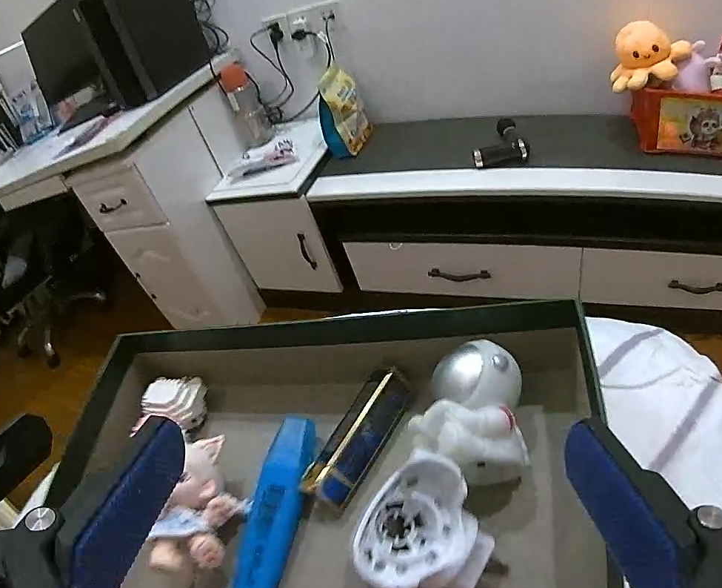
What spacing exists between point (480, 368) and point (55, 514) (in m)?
0.17

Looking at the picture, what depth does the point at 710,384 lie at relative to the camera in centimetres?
19.3

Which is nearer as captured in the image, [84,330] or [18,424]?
[18,424]

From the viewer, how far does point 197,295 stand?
4.127 feet

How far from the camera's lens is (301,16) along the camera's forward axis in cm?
108.2

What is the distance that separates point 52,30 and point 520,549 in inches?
70.36

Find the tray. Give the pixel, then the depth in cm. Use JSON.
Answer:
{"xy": [352, 322], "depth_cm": 23.2}

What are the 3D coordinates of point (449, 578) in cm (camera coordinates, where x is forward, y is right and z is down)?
(14.9, 3.3, 10.9)

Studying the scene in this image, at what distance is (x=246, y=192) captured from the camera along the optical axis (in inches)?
43.77

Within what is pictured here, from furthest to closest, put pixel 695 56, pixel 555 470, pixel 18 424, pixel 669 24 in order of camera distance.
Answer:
pixel 669 24 → pixel 695 56 → pixel 555 470 → pixel 18 424

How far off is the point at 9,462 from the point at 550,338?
231 millimetres

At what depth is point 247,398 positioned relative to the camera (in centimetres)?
27.6

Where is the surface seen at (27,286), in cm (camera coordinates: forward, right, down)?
(145.0, -131.1, -2.8)

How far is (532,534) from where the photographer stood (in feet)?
0.58

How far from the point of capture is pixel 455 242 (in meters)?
1.03

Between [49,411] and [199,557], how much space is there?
167.2 cm

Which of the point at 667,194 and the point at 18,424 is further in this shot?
the point at 667,194

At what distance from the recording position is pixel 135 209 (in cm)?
104.1
